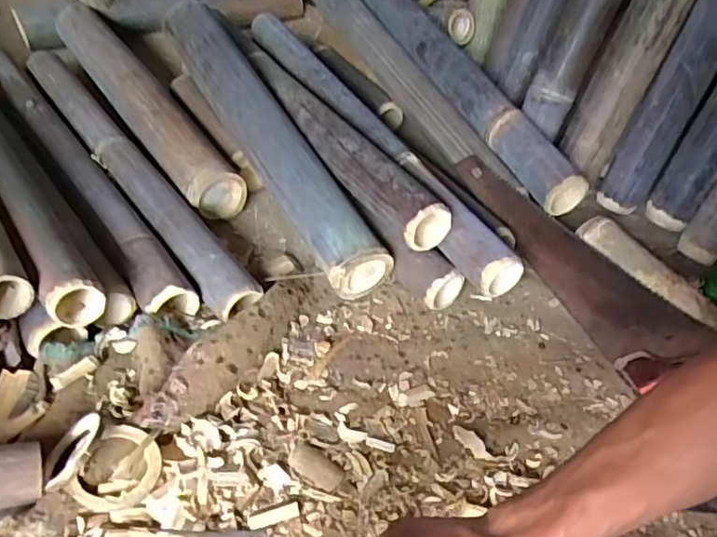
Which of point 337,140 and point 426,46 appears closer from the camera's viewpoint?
point 337,140

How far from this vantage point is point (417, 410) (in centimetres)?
62.5

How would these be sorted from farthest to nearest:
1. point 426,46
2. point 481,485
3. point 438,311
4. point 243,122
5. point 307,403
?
point 426,46 > point 243,122 > point 438,311 > point 307,403 > point 481,485

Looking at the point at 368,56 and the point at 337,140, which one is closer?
the point at 337,140

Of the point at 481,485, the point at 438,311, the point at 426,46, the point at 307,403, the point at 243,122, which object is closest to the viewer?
the point at 481,485

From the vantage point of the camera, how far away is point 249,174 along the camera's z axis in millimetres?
862

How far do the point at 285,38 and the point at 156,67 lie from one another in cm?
32.1

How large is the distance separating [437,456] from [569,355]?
0.715 ft

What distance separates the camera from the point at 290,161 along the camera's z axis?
2.484ft

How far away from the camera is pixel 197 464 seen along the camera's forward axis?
0.550 metres

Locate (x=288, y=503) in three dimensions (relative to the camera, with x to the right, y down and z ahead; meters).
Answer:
(-0.063, 0.214, 0.540)

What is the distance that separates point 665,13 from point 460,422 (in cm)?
57.7

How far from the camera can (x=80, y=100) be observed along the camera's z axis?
913 mm

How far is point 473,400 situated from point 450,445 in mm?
64

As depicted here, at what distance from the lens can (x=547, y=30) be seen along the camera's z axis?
0.952 metres

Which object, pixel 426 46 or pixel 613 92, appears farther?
pixel 426 46

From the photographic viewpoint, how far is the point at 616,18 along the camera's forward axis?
0.814m

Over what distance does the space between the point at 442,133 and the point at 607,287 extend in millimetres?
334

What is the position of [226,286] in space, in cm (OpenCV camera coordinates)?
(-14.4, 2.1, 67.5)

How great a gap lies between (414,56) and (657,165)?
396 millimetres

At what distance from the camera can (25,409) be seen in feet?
1.932

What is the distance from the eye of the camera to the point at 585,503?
1.197ft

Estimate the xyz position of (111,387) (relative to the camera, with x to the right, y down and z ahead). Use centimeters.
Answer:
(-24.7, 12.0, 61.0)
